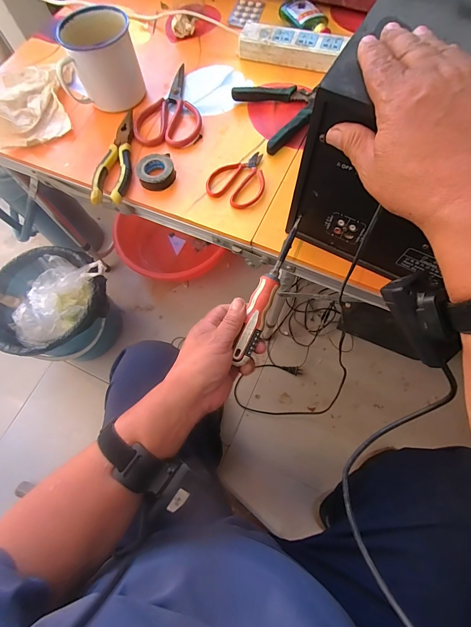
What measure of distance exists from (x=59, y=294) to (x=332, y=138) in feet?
2.38

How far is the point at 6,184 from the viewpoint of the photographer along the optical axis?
2.443 feet

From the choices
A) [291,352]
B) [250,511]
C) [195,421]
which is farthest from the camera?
[291,352]

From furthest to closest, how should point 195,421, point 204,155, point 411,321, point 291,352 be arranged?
point 291,352 → point 204,155 → point 195,421 → point 411,321

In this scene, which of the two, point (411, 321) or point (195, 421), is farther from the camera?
point (195, 421)

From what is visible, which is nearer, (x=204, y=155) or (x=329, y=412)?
(x=204, y=155)

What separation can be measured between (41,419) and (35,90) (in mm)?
861

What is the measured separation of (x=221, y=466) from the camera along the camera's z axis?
794mm

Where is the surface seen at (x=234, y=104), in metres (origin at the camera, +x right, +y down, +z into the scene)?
(-0.001, -0.346, 0.490)

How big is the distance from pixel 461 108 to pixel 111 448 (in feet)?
1.25

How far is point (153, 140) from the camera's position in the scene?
47.0cm

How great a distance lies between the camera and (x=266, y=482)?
0.76 m

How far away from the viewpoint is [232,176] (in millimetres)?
437

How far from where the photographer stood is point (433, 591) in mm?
306

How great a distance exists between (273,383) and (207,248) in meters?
0.50

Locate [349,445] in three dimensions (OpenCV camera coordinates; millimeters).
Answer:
(303, 350, 786)

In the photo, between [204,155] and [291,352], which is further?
[291,352]

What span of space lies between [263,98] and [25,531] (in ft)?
2.07

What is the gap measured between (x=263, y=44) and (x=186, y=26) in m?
0.16

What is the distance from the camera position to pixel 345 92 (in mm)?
225

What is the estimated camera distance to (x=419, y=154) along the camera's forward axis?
0.18 m

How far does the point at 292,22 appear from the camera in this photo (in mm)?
524

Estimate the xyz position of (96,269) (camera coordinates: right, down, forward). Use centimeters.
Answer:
(-34.1, -10.9, 72.5)
